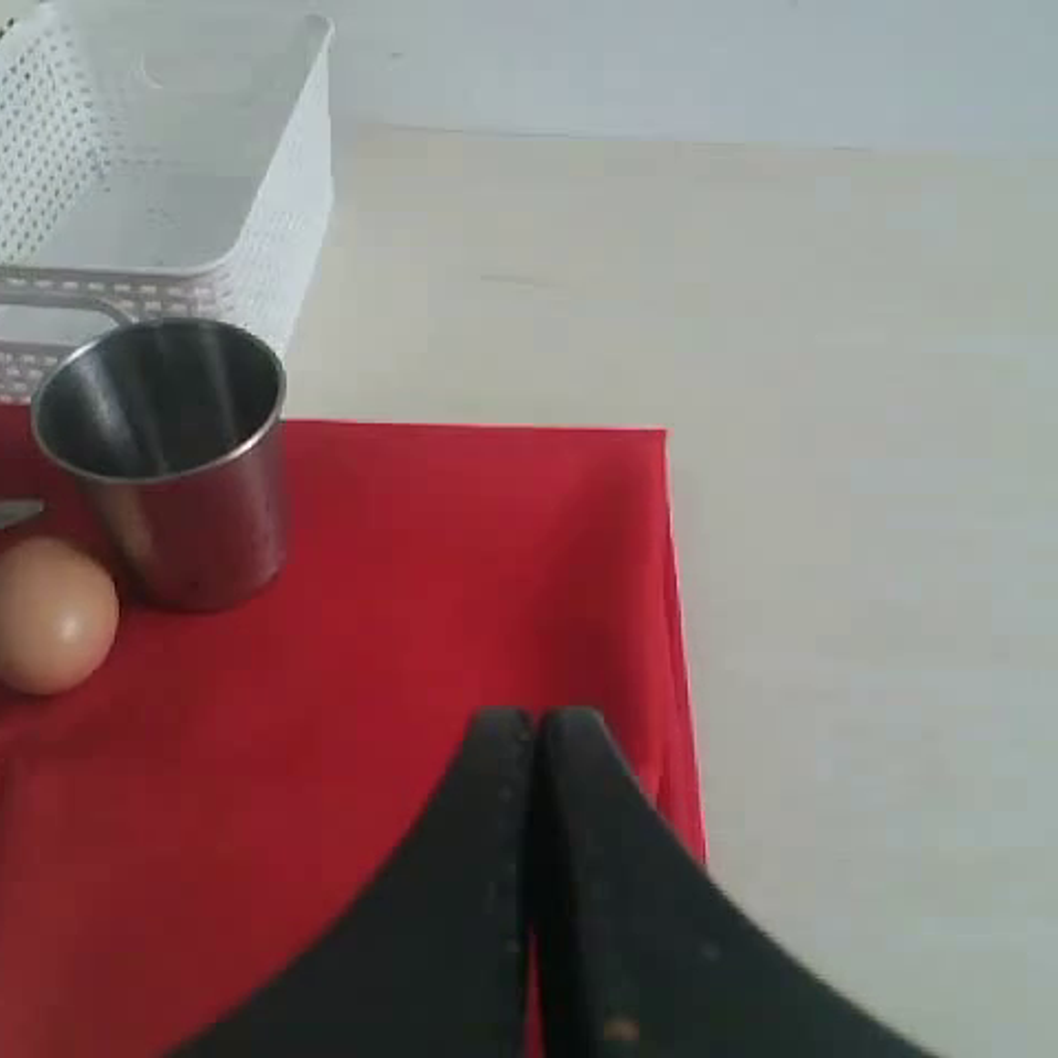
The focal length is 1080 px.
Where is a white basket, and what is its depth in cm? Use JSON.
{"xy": [104, 179], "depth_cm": 57.1}
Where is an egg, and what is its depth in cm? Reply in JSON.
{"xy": [45, 620], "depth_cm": 33.8}
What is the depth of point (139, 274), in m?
0.378
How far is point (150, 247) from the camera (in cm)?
53.2
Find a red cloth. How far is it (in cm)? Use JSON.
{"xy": [382, 640], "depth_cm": 37.4}
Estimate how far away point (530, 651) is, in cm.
36.9
